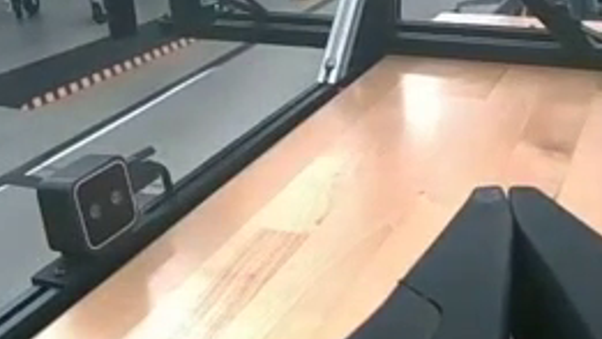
1. closer to camera: the point at (24,61) or the point at (49,284)?
Looks like the point at (49,284).
2. closer to camera: the point at (65,224) or the point at (33,84)?
Looks like the point at (65,224).
3. closer to camera: the point at (550,137) or the point at (550,330)?
Looks like the point at (550,330).
4. dist the point at (24,61) to the point at (33,84)?
Roughly 37.0 cm in a straight line.
5. the camera and the point at (93,229) less than 90 cm apart? Write 1 for yes and 0 for no.
1
